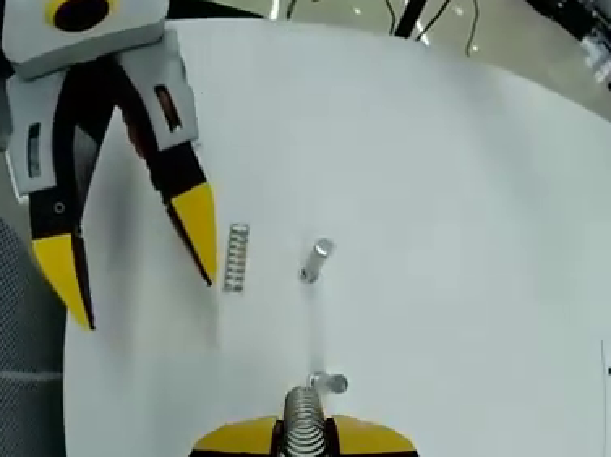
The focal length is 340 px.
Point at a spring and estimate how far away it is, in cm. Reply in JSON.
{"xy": [240, 230], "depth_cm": 26.9}
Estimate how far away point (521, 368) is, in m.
0.27
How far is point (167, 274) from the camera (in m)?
0.26
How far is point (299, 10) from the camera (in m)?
1.50
